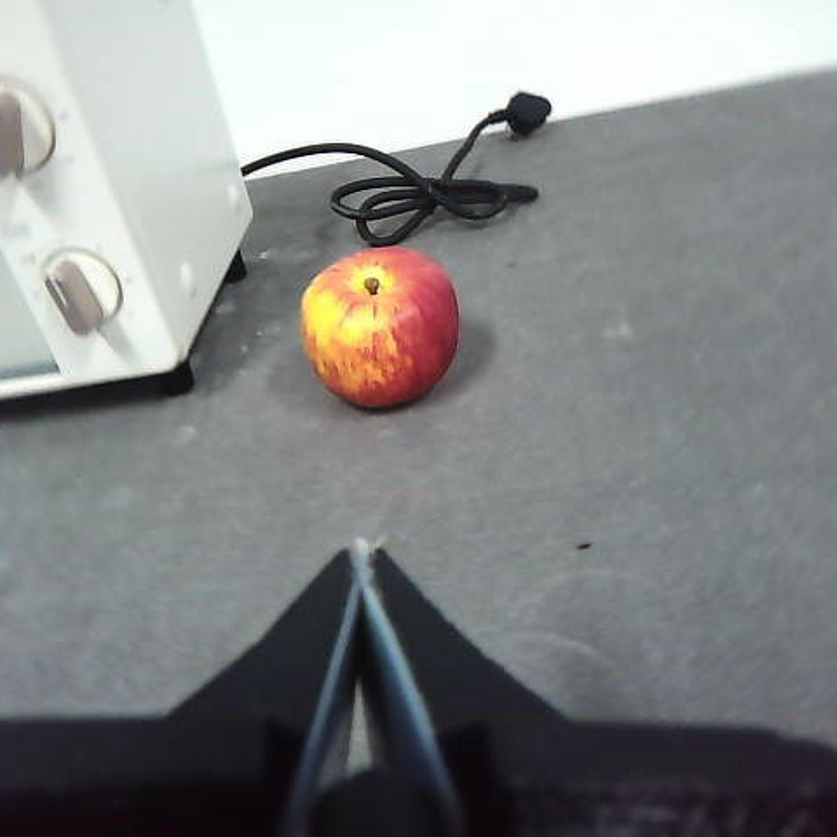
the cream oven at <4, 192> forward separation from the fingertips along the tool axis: 248 mm
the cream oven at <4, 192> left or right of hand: left
